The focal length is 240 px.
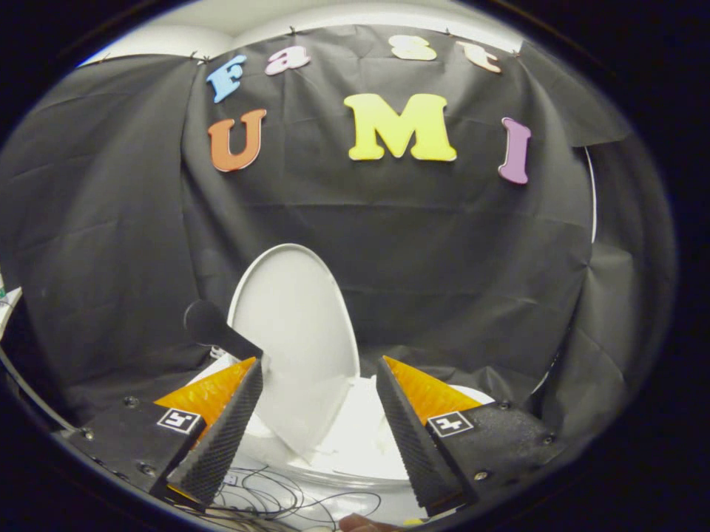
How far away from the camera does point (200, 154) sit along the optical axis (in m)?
0.867

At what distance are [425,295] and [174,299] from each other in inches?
46.53

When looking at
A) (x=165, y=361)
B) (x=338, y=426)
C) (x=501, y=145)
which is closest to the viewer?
(x=338, y=426)

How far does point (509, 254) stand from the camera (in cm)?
82.5

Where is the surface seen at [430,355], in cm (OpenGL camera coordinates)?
(38.8, -50.4, -107.4)

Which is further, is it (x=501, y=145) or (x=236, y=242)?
(x=236, y=242)

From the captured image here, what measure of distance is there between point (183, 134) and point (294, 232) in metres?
0.896

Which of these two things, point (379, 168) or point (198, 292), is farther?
point (198, 292)

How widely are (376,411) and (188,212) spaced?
1.253m

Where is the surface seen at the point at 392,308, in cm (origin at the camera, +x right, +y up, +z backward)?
(16.8, -21.3, -103.1)

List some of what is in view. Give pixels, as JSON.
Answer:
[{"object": "black handle", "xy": [217, 329]}, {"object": "white toilet lid", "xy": [295, 332]}]

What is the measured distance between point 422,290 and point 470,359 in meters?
0.508

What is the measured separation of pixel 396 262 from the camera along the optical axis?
0.951 meters

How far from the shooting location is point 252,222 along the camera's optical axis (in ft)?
3.362

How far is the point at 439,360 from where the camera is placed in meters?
1.064

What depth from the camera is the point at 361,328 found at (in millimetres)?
1106

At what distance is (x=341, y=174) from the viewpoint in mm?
862

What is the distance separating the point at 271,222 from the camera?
39.60 inches
